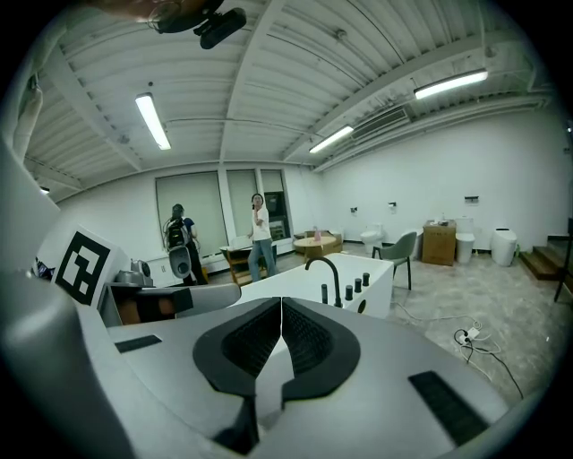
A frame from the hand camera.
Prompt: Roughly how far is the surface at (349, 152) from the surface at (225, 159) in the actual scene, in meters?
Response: The real-world distance between the surface at (349, 152) and the surface at (225, 159) is approximately 2.91m.

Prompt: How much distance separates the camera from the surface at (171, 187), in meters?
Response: The surface at (171, 187) has a depth from the camera of 2.47m.

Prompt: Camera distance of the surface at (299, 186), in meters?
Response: Measured from the camera, the surface at (299, 186) is 3.86m away.

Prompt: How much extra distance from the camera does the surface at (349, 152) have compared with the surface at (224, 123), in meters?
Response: The range offset of the surface at (349, 152) beyond the surface at (224, 123) is 1.05m.

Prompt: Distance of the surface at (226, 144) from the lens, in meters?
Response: From the lens, the surface at (226, 144) is about 2.17m away.

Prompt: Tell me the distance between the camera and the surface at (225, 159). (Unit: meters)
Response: The depth at the surface at (225, 159) is 2.71m.

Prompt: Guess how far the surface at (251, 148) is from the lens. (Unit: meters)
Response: Measured from the camera, the surface at (251, 148) is 2.76m away.

